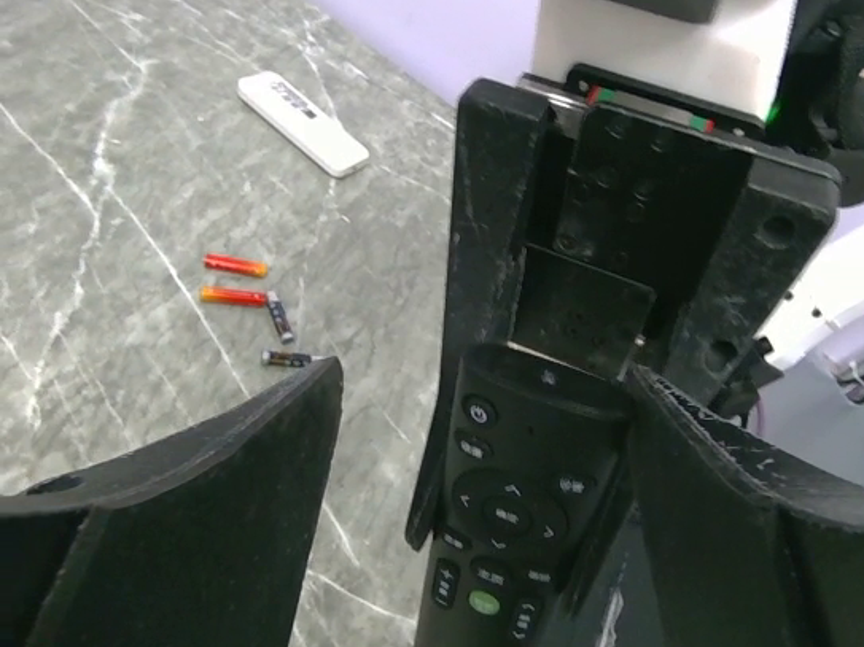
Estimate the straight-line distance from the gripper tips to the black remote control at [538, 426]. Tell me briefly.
roughly 1.9 centimetres
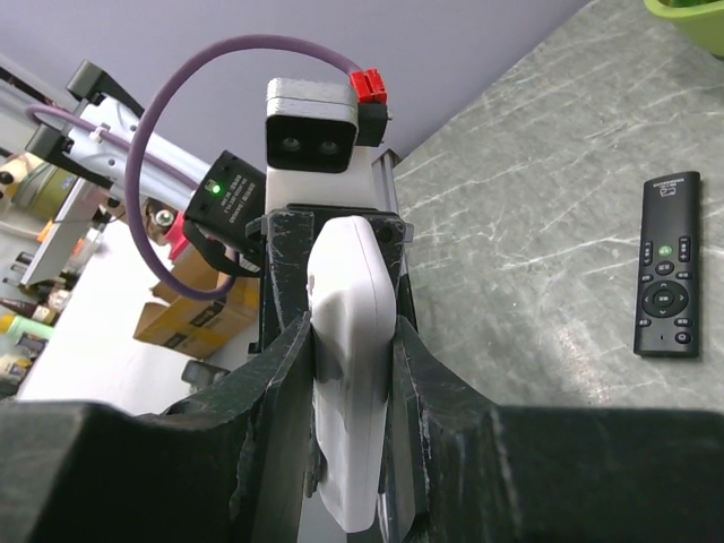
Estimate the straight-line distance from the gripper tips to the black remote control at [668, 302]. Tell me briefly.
roughly 27.3 centimetres
